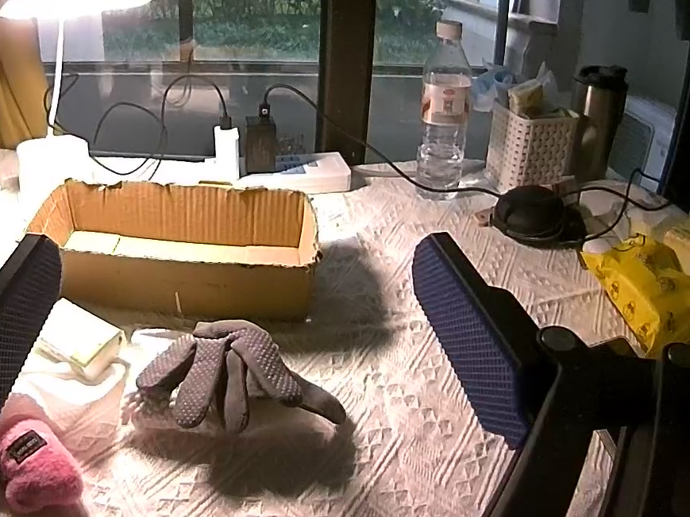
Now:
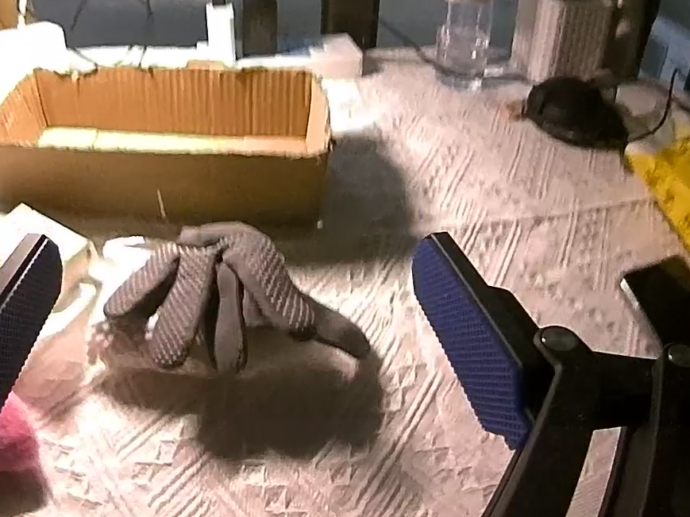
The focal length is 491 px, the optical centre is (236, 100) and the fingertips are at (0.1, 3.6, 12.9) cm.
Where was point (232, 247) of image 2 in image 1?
[238, 338]
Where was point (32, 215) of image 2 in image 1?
[69, 306]
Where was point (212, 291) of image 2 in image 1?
[222, 370]
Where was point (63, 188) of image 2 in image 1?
[95, 286]
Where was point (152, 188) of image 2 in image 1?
[170, 290]
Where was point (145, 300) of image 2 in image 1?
[169, 377]
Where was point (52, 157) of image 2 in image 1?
[86, 260]
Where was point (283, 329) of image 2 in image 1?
[277, 398]
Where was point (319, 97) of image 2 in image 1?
[310, 216]
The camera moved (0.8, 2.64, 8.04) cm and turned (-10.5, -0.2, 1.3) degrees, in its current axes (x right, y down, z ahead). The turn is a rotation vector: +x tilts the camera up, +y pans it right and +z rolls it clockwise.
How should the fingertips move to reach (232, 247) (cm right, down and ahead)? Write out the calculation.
In image 1: (238, 338)
Lens distortion: too large to triangulate
Estimated depth ~ 24.7 cm
Right of the camera ~ -0.2 cm
Down from the camera ~ 7.6 cm
From the fingertips = (right, down, depth) - fingertips = (-0.2, 7.6, 24.7) - (0.1, 3.6, 12.9) = (-0.3, 4.0, 11.8) cm
Between the fingers? no
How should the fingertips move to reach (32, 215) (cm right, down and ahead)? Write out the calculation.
In image 1: (69, 306)
Lens distortion: large, but it mostly cancels out here
Without the rotation = (69, 306) rotated by (10.5, 0.2, -1.3) degrees = (84, 210)
Disparity in x = 84 - 32 = 52 px
Pixels from centre = 84 - 236 = -152 px
Depth = (focal length * move right - pixels from centre * move ahead) / disparity = (491 * 0.8 - (-152) * 8.04) / 52 = (392.8 - (-1222.08)) / 52 = 1614.88 / 52 = 31.1 cm
Right of the camera ~ -14.0 cm
Down from the camera ~ 7.9 cm
From the fingertips = (right, down, depth) - fingertips = (-14.0, 7.9, 31.1) - (0.1, 3.6, 12.9) = (-14.1, 4.3, 18.2) cm
Between the fingers? no
